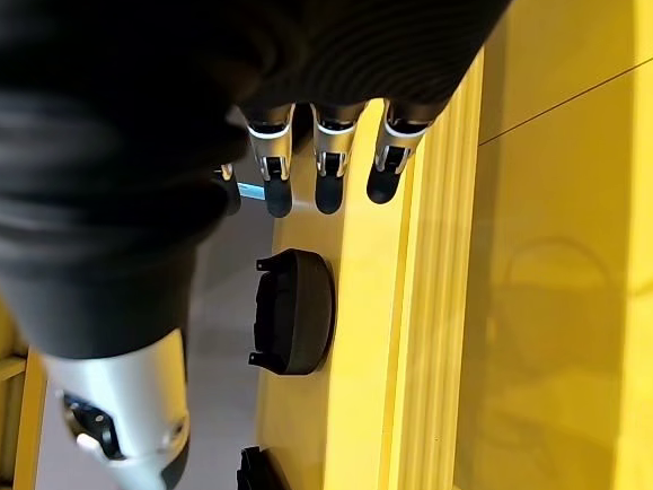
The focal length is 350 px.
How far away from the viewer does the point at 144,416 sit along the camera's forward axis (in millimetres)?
67

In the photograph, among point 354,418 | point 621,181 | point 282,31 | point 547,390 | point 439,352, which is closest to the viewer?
point 282,31

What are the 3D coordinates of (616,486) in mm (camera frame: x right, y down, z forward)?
(335, 278, 395)

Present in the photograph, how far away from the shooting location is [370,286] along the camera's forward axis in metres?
0.29

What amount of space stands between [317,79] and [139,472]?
91 millimetres

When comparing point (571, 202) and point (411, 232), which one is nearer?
point (411, 232)

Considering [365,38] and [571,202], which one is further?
[571,202]

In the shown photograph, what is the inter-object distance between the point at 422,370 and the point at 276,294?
323 mm

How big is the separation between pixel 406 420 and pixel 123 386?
211mm

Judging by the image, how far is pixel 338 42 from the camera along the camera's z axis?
2.66 inches

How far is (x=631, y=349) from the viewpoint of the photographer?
407 millimetres

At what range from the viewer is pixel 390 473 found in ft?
0.76

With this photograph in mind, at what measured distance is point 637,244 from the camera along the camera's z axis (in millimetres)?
419

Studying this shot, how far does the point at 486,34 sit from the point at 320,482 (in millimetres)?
380

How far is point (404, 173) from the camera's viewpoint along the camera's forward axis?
0.852ft

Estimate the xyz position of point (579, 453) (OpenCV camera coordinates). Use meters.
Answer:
(0.321, 0.264, 0.440)

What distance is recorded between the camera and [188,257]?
0.06 meters

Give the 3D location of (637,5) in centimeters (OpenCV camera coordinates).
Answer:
(37.6, -28.9, 45.0)

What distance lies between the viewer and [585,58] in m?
0.51

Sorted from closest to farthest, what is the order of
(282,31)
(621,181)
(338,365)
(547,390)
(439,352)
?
(282,31) < (439,352) < (338,365) < (621,181) < (547,390)

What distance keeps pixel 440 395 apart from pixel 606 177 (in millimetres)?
401

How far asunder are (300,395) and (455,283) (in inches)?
10.60

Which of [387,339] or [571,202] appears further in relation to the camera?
[571,202]
